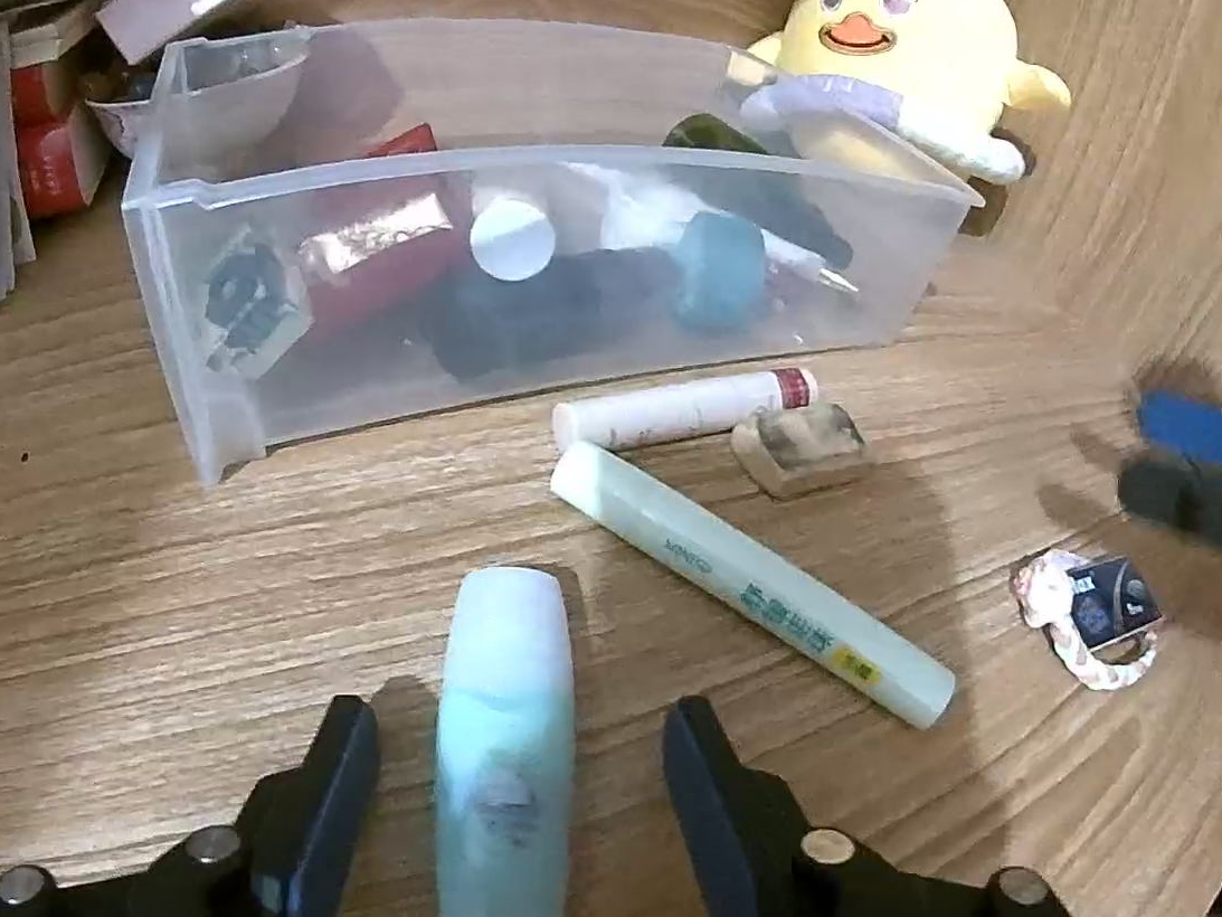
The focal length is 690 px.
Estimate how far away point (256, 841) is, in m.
0.08
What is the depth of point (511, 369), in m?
0.18
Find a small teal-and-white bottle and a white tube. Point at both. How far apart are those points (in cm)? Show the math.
Small teal-and-white bottle: at (508, 673), depth ≈ 12.0 cm
White tube: at (594, 481), depth ≈ 15.9 cm
Gap across the image ≈ 4.2 cm
Depth gap = 15.9 − 12.0 = 3.9 cm
Distance = √(gap across the image² + depth gap²) = √(4.2² + 3.9²) = 5.7 cm
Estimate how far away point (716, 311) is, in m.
0.19
